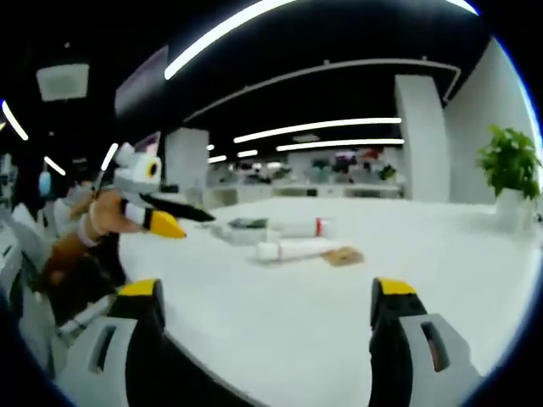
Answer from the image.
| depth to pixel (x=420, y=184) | 190 centimeters |
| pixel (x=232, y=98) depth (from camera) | 337 centimeters |
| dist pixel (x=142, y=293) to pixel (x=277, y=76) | 335 centimeters |
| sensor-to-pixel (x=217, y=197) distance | 364 centimeters |
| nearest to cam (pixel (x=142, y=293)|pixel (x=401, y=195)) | pixel (x=142, y=293) |
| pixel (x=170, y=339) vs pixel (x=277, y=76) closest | pixel (x=170, y=339) |
